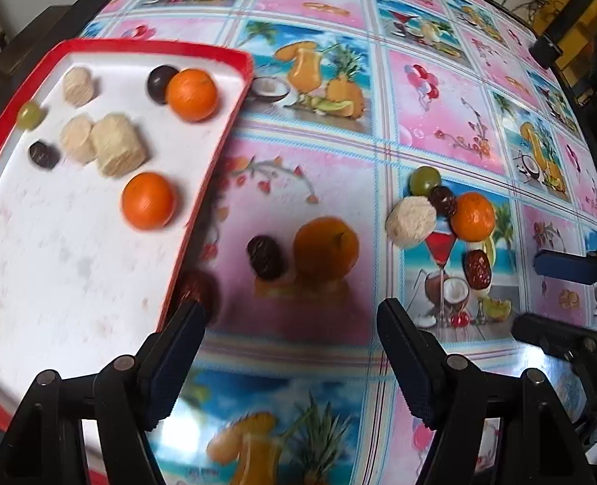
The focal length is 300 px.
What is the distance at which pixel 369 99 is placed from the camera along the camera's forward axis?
224mm

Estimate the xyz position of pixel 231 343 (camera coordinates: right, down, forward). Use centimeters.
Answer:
(-3.8, 5.7, 15.8)

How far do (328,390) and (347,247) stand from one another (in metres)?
0.085

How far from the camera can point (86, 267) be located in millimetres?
149

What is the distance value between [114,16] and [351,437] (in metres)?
0.454

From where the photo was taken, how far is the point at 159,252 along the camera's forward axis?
16.1 cm

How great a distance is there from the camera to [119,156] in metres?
0.145

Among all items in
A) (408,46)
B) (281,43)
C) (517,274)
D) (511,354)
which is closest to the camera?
(511,354)

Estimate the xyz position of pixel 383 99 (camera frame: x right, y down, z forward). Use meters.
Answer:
(0.075, -0.122, 0.227)

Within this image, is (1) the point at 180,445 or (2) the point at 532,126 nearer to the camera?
(1) the point at 180,445

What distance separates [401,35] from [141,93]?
0.285 metres

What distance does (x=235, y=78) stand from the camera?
0.664 ft

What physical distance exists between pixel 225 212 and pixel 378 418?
16.3 cm

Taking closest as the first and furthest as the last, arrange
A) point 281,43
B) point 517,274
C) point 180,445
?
point 180,445 → point 517,274 → point 281,43

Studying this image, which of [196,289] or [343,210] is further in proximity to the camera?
[343,210]

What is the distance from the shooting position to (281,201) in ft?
0.611

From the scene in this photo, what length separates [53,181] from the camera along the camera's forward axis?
156 mm

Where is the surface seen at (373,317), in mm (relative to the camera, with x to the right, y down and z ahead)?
(46, 47, 176)

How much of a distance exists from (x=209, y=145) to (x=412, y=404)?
0.185m

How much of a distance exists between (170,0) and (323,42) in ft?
0.628

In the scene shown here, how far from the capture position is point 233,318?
0.162 m

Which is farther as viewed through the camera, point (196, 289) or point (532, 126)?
point (532, 126)

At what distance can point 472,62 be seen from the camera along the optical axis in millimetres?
282
